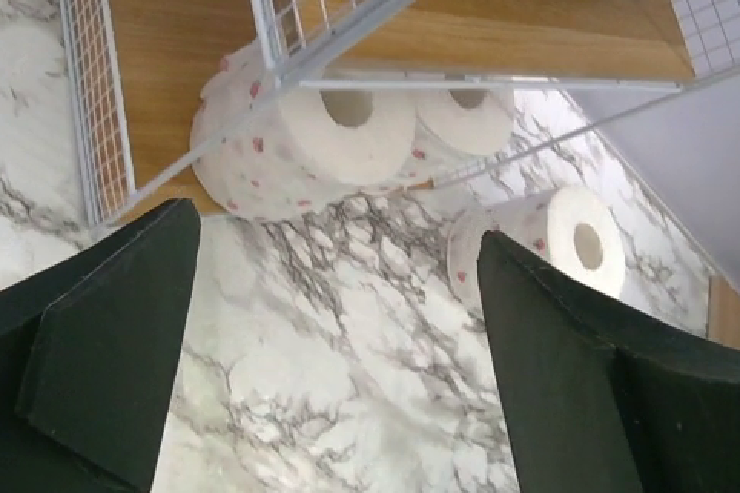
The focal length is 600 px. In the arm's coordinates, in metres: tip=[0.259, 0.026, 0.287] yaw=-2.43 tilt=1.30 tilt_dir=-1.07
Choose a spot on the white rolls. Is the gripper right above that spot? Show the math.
White rolls: pixel (310, 148)
Going straight down, the gripper lands at: (71, 328)
Error right in the picture ~ 0.084 m
Error up in the picture ~ 0.094 m
Picture right, in the arm's axes = (cos(yaw), sin(yaw)) = (cos(-2.43), sin(-2.43)) = (-0.757, -0.653)
Picture up, in the arm's axes = (-sin(yaw), cos(yaw)) = (0.653, -0.757)
Move = error right * picture right + error up * picture up = 0.084 * (-0.757, -0.653) + 0.094 * (0.653, -0.757) = (-0.002, -0.126) m
Goal = tip + move = (0.259, 0.026) + (-0.002, -0.126) = (0.257, -0.100) m
Length of the move = sqrt((-0.002)**2 + (-0.126)**2) = 0.126 m
Lined up (within 0.02 m)? 0.126 >= 0.02, so no
